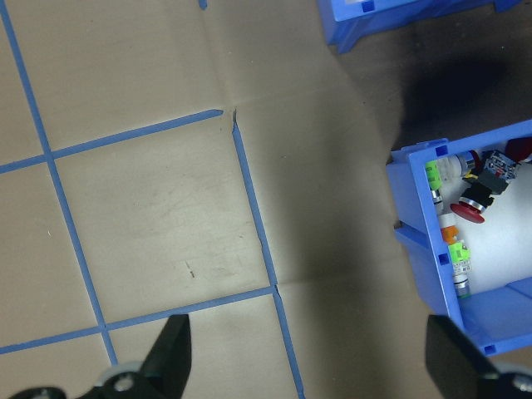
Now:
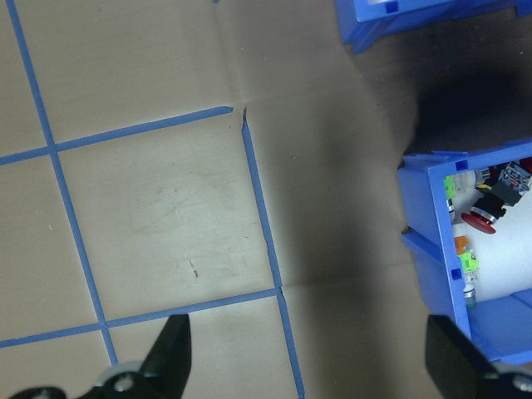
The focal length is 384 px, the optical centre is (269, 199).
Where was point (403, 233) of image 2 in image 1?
[395, 227]
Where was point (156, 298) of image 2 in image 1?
[154, 300]
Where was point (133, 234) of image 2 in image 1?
[130, 237]
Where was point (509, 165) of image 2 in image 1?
[493, 153]
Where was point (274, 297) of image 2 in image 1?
[270, 295]
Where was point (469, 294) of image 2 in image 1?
[462, 285]
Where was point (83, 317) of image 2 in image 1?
[83, 321]
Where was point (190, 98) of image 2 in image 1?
[181, 102]
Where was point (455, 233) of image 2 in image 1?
[445, 224]
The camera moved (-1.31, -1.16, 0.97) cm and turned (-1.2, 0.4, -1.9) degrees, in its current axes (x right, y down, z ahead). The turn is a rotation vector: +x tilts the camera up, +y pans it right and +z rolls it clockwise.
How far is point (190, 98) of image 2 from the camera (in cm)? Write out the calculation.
Match in image 1: (181, 102)
Lens distortion: small
Without the rotation = (181, 102) rotated by (1.2, -0.4, 1.9) degrees = (181, 90)
Disparity in x = 181 - 190 = -9 px, too small to triangulate
Depth by eye ≈ 46.9 cm
